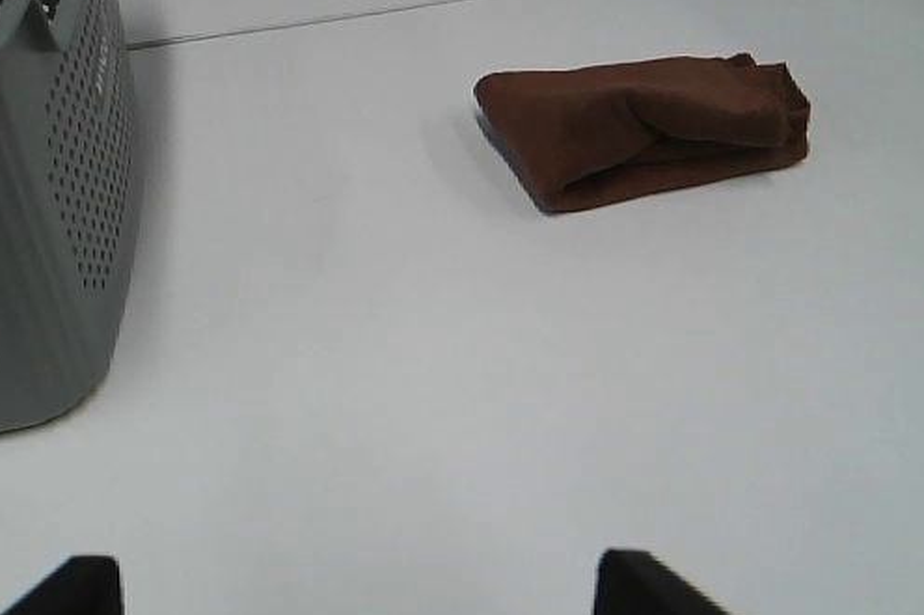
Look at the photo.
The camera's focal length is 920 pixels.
[request] In the real world, how wide is the towel located at (647,127)? (in m) Tell me briefly.
[reply] Looks like 0.085 meters.
[request] how long is the towel located at (647,127)
(in m) Tell me briefly.
[reply] Looks like 0.188 meters.
